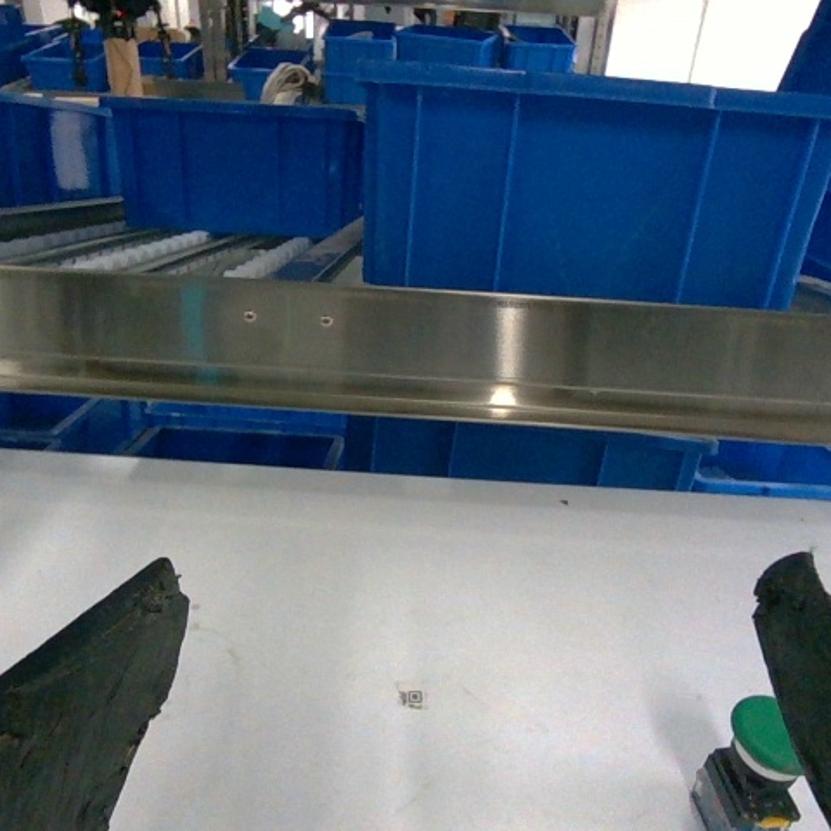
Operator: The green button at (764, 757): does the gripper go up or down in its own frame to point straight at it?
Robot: Down
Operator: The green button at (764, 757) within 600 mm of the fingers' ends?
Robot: Yes
